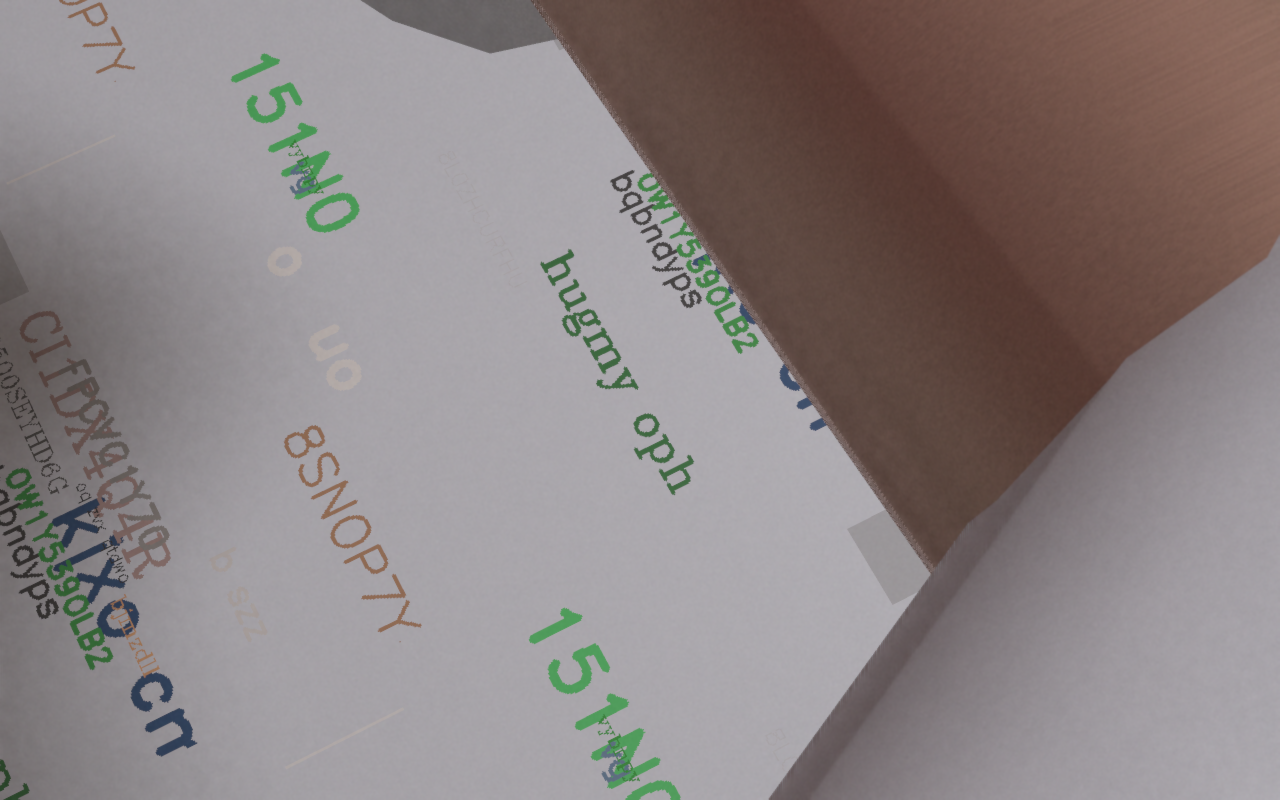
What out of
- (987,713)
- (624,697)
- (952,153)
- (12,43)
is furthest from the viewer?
(12,43)

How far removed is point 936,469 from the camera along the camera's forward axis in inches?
8.70

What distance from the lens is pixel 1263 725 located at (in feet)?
0.546

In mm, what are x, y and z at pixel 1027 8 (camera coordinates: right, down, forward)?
(36, -37, 219)

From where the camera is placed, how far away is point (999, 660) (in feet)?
0.601

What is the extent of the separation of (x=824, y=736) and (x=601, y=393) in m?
0.363

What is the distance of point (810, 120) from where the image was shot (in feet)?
0.761

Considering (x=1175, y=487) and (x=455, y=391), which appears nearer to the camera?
(x=1175, y=487)

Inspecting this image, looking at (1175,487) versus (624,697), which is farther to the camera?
(624,697)

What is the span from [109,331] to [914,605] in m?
0.395

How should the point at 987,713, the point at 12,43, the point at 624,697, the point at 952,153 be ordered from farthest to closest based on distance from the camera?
the point at 12,43 → the point at 624,697 → the point at 952,153 → the point at 987,713

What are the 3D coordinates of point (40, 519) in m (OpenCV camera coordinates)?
(-0.141, 0.028, 0.554)

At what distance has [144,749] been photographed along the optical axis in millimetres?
531

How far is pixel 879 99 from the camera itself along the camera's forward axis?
22.4cm

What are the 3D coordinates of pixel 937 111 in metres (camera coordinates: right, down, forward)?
(0.028, -0.027, 0.220)

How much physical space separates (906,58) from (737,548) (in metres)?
0.332

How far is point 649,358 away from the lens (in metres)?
0.569

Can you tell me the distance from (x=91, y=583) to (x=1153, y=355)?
39.1 centimetres

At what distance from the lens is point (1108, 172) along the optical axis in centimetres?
20.9

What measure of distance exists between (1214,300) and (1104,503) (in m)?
0.023

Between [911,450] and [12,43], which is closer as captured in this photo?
[911,450]

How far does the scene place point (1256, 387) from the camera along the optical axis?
0.186 meters
